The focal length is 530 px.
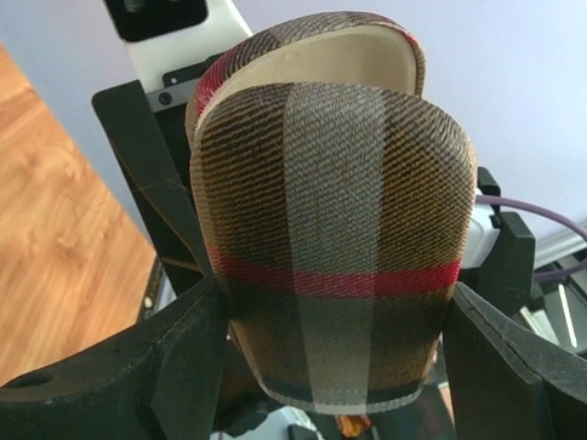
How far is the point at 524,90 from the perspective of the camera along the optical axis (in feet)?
2.41

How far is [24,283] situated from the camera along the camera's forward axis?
1.568ft

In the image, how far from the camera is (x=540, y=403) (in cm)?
7.2

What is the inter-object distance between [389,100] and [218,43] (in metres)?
0.17

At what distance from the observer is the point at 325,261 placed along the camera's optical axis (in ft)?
0.36

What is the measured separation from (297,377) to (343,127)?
6.6 centimetres

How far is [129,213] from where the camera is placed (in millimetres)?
760

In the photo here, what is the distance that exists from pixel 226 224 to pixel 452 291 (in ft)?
0.18

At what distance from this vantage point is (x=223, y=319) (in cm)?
13.1

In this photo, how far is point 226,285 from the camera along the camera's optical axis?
5.00 inches

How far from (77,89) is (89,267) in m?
0.26

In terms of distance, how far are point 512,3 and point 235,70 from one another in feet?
2.26

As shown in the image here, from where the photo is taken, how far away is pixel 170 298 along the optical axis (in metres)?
0.73

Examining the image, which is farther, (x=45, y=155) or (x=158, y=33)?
(x=45, y=155)

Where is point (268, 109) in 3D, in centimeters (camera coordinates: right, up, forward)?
(-0.4, 2.0, 9.4)

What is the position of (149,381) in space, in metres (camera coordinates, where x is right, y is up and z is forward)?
(-0.022, -0.025, 0.084)

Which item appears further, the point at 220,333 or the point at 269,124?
the point at 220,333

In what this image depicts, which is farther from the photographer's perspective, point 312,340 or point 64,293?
point 64,293

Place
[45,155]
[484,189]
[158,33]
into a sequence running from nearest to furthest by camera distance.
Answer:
[158,33]
[484,189]
[45,155]

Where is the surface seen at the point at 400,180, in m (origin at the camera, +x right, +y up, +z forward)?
(0.021, 0.008, 0.099)

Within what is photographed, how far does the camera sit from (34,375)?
0.260ft

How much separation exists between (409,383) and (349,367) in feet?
0.05

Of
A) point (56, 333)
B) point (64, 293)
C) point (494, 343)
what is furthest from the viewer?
point (64, 293)
